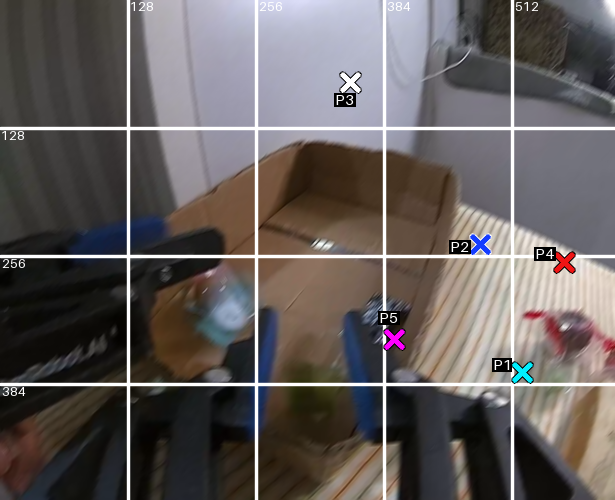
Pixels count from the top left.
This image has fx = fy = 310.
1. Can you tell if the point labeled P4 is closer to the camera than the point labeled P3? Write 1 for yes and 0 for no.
1
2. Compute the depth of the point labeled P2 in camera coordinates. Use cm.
25.0 cm.
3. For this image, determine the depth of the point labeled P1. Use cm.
14.7 cm.
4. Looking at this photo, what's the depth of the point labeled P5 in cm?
16.9 cm.
